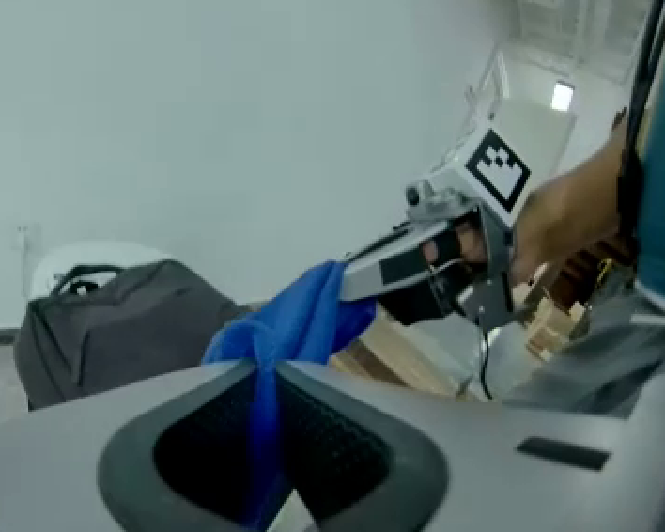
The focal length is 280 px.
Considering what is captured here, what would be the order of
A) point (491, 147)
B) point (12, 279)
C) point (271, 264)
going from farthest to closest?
point (271, 264), point (12, 279), point (491, 147)

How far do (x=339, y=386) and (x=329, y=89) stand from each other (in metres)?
1.139

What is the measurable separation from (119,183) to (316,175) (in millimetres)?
800

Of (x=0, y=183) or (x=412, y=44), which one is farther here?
(x=412, y=44)

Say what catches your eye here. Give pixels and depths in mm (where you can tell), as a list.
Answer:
- backpack (123, 320): 279 mm
- cloth (278, 328)

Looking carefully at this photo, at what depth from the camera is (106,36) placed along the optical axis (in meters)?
0.382

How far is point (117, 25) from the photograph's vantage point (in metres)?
0.384

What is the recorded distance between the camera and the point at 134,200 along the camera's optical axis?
26.46 inches

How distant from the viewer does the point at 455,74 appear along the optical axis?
62.92 inches

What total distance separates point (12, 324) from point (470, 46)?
277.3 centimetres

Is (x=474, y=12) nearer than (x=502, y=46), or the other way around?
(x=474, y=12)

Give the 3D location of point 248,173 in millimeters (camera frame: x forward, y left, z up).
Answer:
(930, 288, 325)

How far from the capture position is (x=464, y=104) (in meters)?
1.910

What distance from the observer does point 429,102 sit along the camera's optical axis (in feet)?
5.057

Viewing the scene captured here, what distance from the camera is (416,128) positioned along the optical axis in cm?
158.1

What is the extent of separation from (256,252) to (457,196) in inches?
41.45

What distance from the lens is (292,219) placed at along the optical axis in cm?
123.6

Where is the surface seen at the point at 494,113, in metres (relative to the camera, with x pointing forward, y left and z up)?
(2.729, -1.835, 1.552)
